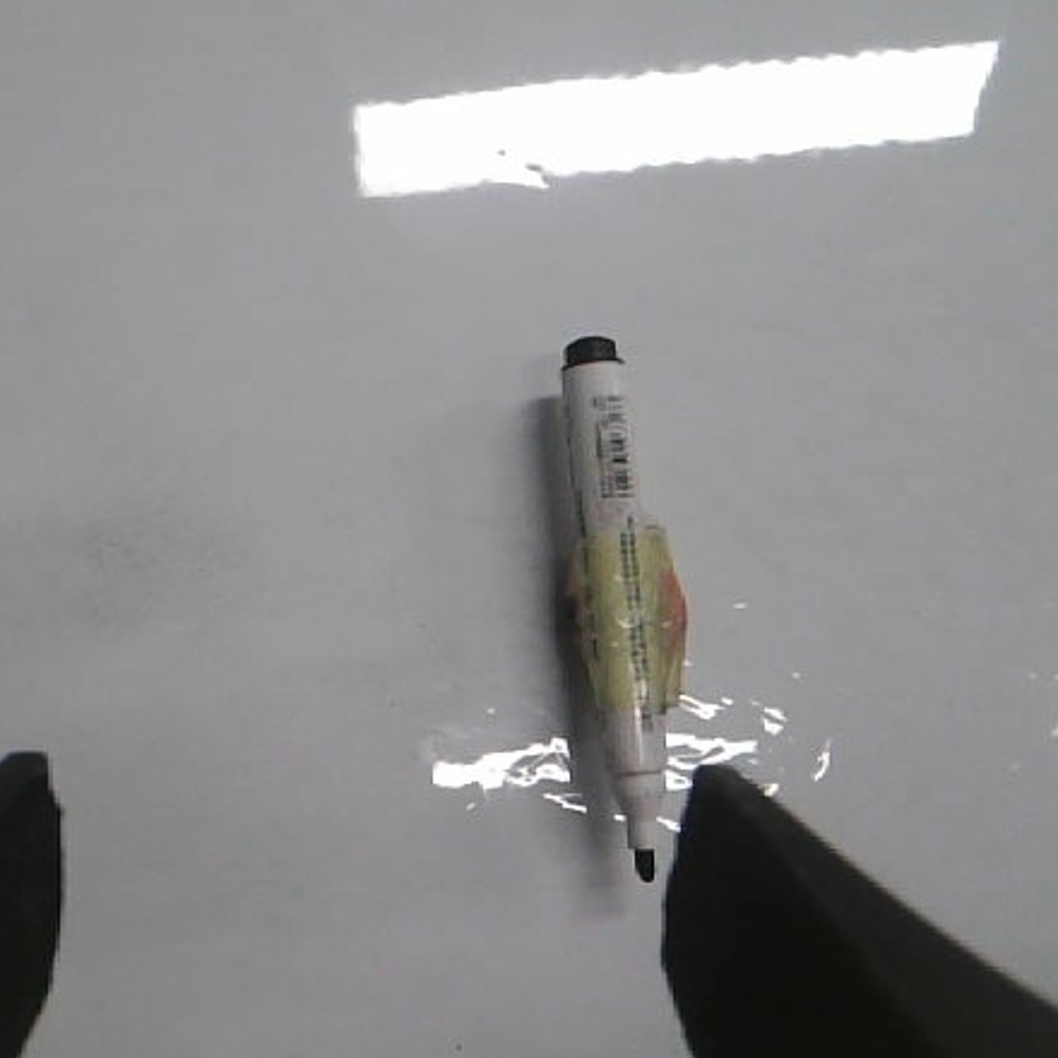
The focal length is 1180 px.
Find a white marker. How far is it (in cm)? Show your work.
Location: (633, 614)
Edge pixels: (582, 340), (662, 800)
Apparent span = √((662 - 582)² + (800 - 340)²) = 467 px
True span ≈ 11.1 cm
Depth = focal length · true span / apparent span = 1180 · 11.1 / 467 = 28.0 cm
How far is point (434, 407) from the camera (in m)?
0.311
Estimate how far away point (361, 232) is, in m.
0.316
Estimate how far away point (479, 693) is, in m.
0.302
